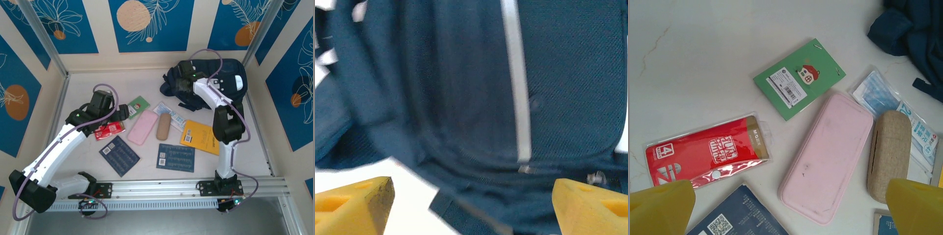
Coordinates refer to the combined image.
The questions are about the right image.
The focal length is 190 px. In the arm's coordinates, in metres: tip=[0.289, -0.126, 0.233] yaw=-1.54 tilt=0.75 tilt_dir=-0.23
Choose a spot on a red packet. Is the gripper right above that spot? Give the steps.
Red packet: at (709, 152)
Where the gripper would land: (756, 176)
Offset right in the picture ~ -0.072 m
Offset up in the picture ~ 0.035 m
Picture right, in the arm's axes = (cos(yaw), sin(yaw)) = (cos(-1.54), sin(-1.54)) = (0.031, -1.000)
Picture up, in the arm's axes = (-sin(yaw), cos(yaw)) = (1.000, 0.031)
Move = offset right * picture right + offset up * picture up = -0.072 * (0.031, -1.000) + 0.035 * (1.000, 0.031) = (0.033, 0.073) m
Goal = tip + move = (0.289, -0.126) + (0.033, 0.073) = (0.322, -0.053) m
Distance to move = sqrt(0.033**2 + 0.073**2) = 0.080 m
Lined up (within 0.02 m)? 0.080 >= 0.02, so no
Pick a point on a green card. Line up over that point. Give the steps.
Green card: at (801, 79)
Where the gripper would land: (756, 176)
Offset right in the picture ~ 0.070 m
Offset up in the picture ~ 0.162 m
Picture right, in the arm's axes = (cos(yaw), sin(yaw)) = (cos(-1.54), sin(-1.54)) = (0.031, -1.000)
Picture up, in the arm's axes = (-sin(yaw), cos(yaw)) = (1.000, 0.031)
Move = offset right * picture right + offset up * picture up = 0.070 * (0.031, -1.000) + 0.162 * (1.000, 0.031) = (0.164, -0.065) m
Goal = tip + move = (0.289, -0.126) + (0.164, -0.065) = (0.453, -0.191) m
Distance to move = sqrt(0.164**2 + (-0.065)**2) = 0.176 m
Lined up before moving (within 0.02 m)? 0.176 >= 0.02, so no
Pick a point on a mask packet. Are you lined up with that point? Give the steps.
Mask packet: at (884, 98)
Where the gripper would land: (756, 176)
Offset right in the picture ~ 0.245 m
Offset up in the picture ~ 0.145 m
Picture right, in the arm's axes = (cos(yaw), sin(yaw)) = (cos(-1.54), sin(-1.54)) = (0.031, -1.000)
Picture up, in the arm's axes = (-sin(yaw), cos(yaw)) = (1.000, 0.031)
Move = offset right * picture right + offset up * picture up = 0.245 * (0.031, -1.000) + 0.145 * (1.000, 0.031) = (0.153, -0.241) m
Goal = tip + move = (0.289, -0.126) + (0.153, -0.241) = (0.442, -0.367) m
Distance to move = sqrt(0.153**2 + (-0.241)**2) = 0.285 m
Lined up (within 0.02 m)? 0.285 >= 0.02, so no
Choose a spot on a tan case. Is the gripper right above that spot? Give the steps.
Tan case: at (889, 154)
Where the gripper would land: (756, 176)
Offset right in the picture ~ 0.213 m
Offset up in the picture ~ 0.032 m
Picture right, in the arm's axes = (cos(yaw), sin(yaw)) = (cos(-1.54), sin(-1.54)) = (0.031, -1.000)
Picture up, in the arm's axes = (-sin(yaw), cos(yaw)) = (1.000, 0.031)
Move = offset right * picture right + offset up * picture up = 0.213 * (0.031, -1.000) + 0.032 * (1.000, 0.031) = (0.039, -0.212) m
Goal = tip + move = (0.289, -0.126) + (0.039, -0.212) = (0.328, -0.338) m
Distance to move = sqrt(0.039**2 + (-0.212)**2) = 0.216 m
Lined up (within 0.02 m)? 0.216 >= 0.02, so no
